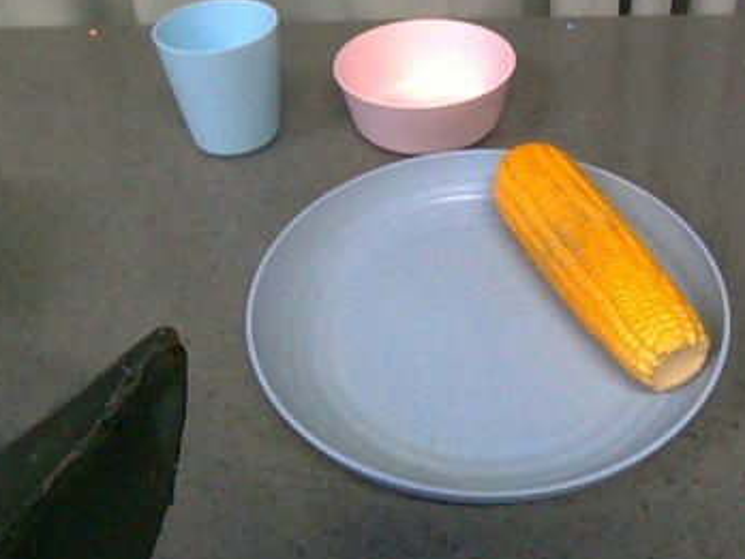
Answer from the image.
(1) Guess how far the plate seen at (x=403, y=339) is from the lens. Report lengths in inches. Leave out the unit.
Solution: 16
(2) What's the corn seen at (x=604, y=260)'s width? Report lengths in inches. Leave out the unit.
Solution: 2
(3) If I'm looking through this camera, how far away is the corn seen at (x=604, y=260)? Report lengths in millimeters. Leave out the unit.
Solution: 393
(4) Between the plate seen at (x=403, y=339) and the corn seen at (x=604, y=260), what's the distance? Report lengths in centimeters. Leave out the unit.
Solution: 10
